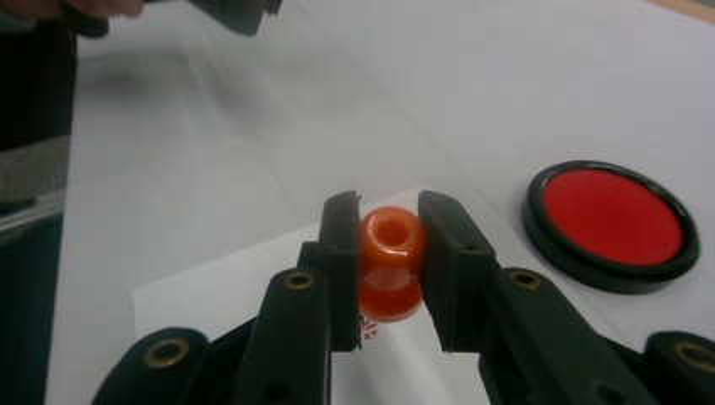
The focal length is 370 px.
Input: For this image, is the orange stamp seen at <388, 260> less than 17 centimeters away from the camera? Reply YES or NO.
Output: YES.
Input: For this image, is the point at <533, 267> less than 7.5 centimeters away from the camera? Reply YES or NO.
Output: NO.
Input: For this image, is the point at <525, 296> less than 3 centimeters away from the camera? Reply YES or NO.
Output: NO.
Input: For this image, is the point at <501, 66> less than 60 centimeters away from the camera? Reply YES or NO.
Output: YES.
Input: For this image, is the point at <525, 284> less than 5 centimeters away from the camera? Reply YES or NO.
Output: NO.
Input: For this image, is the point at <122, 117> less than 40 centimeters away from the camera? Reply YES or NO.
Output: YES.
